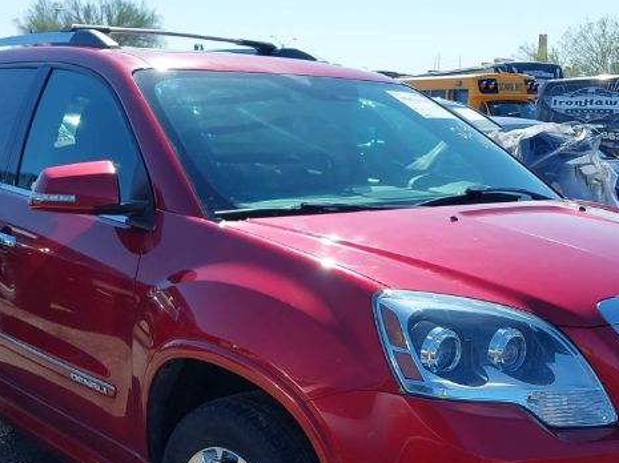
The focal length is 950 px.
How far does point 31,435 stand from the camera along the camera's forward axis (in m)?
3.66

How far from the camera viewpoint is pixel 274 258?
2.52m

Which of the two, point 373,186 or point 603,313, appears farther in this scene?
point 373,186

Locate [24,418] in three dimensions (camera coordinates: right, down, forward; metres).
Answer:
(-1.10, 0.72, 3.67)

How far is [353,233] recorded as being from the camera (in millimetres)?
2671

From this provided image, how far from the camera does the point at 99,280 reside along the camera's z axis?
3063mm

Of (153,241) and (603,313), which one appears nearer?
(603,313)

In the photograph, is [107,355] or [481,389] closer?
[481,389]

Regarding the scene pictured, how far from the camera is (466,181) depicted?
3.52 metres

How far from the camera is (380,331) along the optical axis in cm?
220

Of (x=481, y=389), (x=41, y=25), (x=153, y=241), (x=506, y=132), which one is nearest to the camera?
(x=481, y=389)

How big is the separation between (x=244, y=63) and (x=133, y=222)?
101 centimetres

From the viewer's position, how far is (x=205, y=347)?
256 cm

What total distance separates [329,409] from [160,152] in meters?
1.18

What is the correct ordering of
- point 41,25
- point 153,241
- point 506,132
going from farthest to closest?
1. point 41,25
2. point 506,132
3. point 153,241

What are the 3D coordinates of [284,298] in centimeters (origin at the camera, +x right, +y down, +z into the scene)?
(-6, 17, 241)

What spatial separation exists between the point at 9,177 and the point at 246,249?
155 cm

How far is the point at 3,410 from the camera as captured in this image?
3825mm

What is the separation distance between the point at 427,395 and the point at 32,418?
2.03 m

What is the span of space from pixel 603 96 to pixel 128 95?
43.2 ft

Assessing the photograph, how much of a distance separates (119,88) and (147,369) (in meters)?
1.02

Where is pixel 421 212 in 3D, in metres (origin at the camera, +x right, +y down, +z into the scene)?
(0.35, -0.06, 3.00)

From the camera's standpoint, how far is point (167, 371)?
9.13 ft
